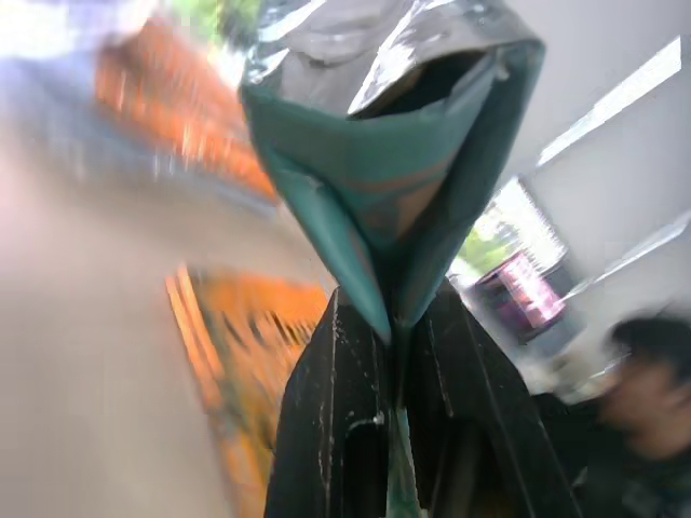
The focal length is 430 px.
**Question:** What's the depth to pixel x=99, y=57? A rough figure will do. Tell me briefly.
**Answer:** Relative to the camera, pixel x=99, y=57 sits at a depth of 282 mm.

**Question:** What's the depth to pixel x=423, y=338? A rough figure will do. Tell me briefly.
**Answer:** Relative to the camera, pixel x=423, y=338 sits at a depth of 66 mm.

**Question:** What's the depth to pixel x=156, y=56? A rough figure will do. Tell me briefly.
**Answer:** Relative to the camera, pixel x=156, y=56 sits at a depth of 309 mm.

